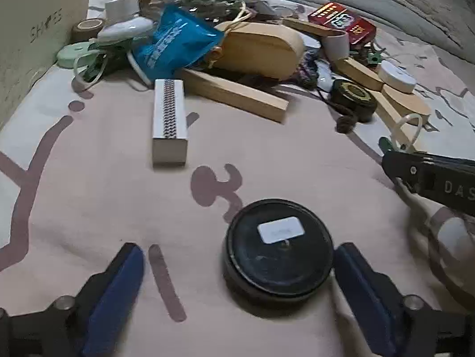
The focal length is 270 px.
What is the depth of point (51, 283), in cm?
9.3
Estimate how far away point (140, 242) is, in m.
0.12
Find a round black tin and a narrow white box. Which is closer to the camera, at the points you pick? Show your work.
Round black tin: at (279, 256), depth ~ 10.7 cm
Narrow white box: at (170, 122), depth ~ 14.6 cm
Compare the depths: 10.7 < 14.6
Closer to the camera: round black tin
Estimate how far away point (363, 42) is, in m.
0.31
